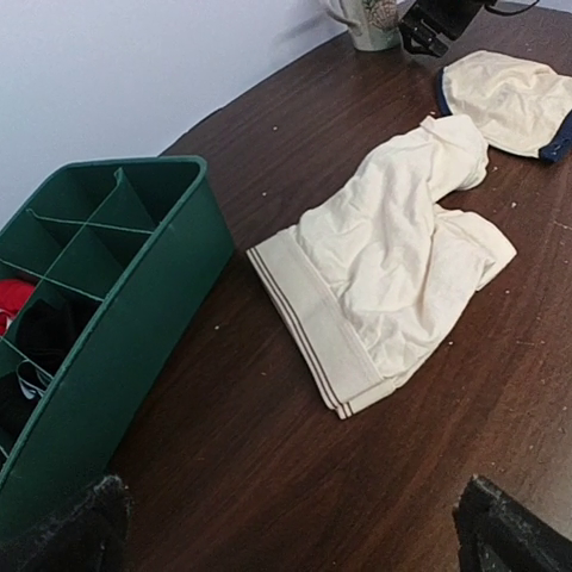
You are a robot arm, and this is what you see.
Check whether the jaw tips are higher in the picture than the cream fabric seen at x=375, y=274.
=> no
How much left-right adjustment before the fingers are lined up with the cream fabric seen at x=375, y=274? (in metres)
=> 0.053 m to the right
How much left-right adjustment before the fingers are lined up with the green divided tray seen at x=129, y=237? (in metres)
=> 0.125 m to the left
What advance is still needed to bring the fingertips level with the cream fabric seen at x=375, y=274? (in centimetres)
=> 17.0 cm
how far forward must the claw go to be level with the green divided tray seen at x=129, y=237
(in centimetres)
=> 21.9 cm
